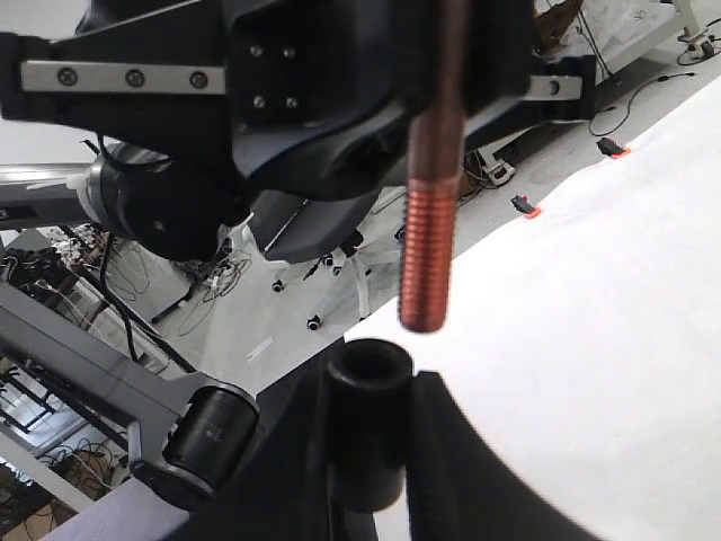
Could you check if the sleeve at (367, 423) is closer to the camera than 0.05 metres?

nope

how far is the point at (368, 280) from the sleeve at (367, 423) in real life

It's about 2.61 metres.

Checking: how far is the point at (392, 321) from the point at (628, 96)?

Around 2.17 metres.

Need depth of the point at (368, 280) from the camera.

Roughly 2.71 metres from the viewpoint.

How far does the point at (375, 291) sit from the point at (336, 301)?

Around 0.27 metres, point to point.

